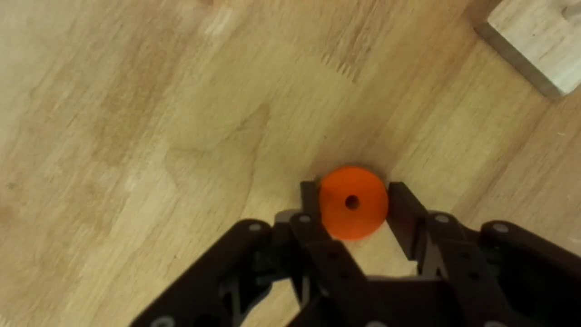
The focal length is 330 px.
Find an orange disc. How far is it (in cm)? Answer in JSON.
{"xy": [352, 225], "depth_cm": 15.9}
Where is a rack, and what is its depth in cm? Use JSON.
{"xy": [535, 36], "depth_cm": 15.6}
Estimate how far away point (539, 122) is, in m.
0.17
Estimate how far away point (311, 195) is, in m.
0.15
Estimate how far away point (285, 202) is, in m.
0.18
